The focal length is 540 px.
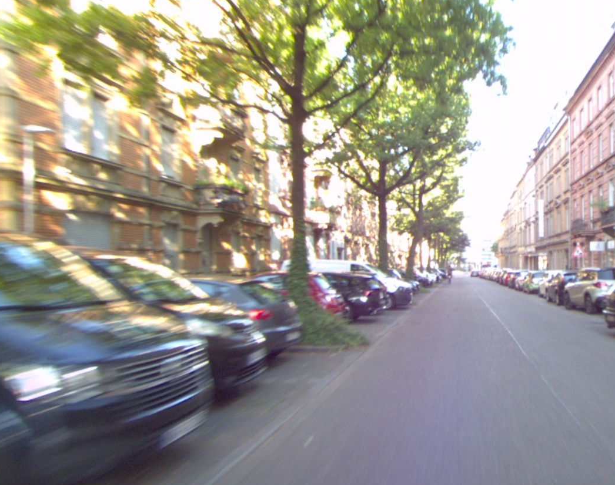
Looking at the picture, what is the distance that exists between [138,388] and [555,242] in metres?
50.7

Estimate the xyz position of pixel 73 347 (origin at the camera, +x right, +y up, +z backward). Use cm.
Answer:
(-145, -72, -410)

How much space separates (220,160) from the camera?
25269 mm

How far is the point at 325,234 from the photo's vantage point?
42.1m

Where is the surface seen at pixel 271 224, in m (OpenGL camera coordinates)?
(-1.45, 0.90, -30.49)

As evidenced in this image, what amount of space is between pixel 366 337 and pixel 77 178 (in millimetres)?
9142

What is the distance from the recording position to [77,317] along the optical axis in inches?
184

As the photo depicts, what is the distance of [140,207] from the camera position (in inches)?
763

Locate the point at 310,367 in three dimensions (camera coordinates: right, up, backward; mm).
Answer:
(161, -2161, -9459)

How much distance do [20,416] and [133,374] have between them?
69 cm

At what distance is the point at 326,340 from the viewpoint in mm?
10608

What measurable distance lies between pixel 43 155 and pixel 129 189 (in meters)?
3.43

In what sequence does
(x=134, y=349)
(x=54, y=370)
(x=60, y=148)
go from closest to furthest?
(x=54, y=370) < (x=134, y=349) < (x=60, y=148)

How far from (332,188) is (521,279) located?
17398 mm

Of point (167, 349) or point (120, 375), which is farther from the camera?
point (167, 349)

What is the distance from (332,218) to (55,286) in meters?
34.2

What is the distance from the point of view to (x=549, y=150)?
52.7 m

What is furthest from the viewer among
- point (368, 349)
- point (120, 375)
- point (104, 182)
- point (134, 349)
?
point (104, 182)

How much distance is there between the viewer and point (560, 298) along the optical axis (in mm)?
20356

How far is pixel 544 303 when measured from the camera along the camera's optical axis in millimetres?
22763

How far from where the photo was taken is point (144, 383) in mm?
4094

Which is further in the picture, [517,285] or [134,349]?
[517,285]

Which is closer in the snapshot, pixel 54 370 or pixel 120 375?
pixel 54 370
